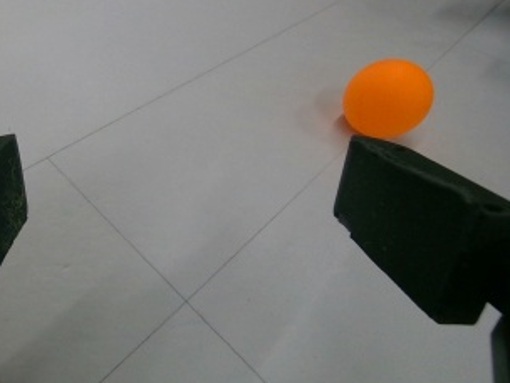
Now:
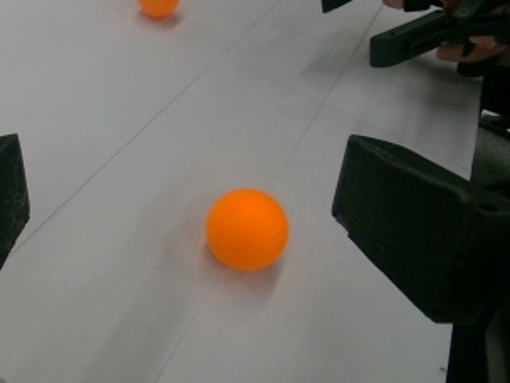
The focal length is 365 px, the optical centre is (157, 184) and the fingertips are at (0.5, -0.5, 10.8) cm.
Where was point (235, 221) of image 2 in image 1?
[379, 86]
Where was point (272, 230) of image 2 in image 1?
[416, 95]
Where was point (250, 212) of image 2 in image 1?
[395, 76]
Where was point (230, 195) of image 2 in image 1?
[374, 65]
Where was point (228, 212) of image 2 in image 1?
[372, 77]
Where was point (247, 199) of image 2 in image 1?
[392, 65]
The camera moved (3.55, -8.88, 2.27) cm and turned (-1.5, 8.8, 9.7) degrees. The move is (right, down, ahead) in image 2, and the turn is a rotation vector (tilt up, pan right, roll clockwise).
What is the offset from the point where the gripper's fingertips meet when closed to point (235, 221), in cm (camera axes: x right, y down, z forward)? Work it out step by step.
Match in image 1: (379, 86)
Lens distortion: small
Without the rotation = (379, 86) rotated by (1.5, -8.8, -9.7) degrees = (291, 54)
Shift in y = 54 - 221 = -167 px
Pixels from centre = 54 - 184 = -130 px
Depth = (focal length * move down - pixels from centre * move ahead) / shift = (365 * (-8.88) - (-130) * 2.27) / (-167) = (-3241.2 - (-295.1)) / (-167) = -2946.1 / (-167) = 17.6 cm
Right of the camera = (x - centre x) * depth / focal length = (235 - 157) * 17.6 / 365 = 3.8 cm
Down from the camera = (y - centre y) * depth / focal length = (221 - 184) * 17.6 / 365 = 1.8 cm
From the fingertips = (right, down, depth) - fingertips = (3.8, 1.8, 17.6) - (0.5, -0.5, 10.8) = (3.3, 2.3, 6.8) cm
Between the fingers? no
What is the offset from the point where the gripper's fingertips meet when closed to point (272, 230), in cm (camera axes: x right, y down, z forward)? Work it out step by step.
Match in image 1: (416, 95)
Lens distortion: small
Without the rotation = (416, 95) rotated by (1.5, -8.8, -9.7) degrees = (324, 58)
Shift in y = 58 - 230 = -172 px
Pixels from centre = 58 - 184 = -126 px
Depth = (focal length * move down - pixels from centre * move ahead) / shift = (365 * (-8.88) - (-126) * 2.27) / (-172) = (-3241.2 - (-286.02)) / (-172) = -2955.18 / (-172) = 17.2 cm
Right of the camera = (x - centre x) * depth / focal length = (272 - 157) * 17.2 / 365 = 5.4 cm
Down from the camera = (y - centre y) * depth / focal length = (230 - 184) * 17.2 / 365 = 2.2 cm
From the fingertips = (right, down, depth) - fingertips = (5.4, 2.2, 17.2) - (0.5, -0.5, 10.8) = (4.9, 2.7, 6.4) cm
Between the fingers? no
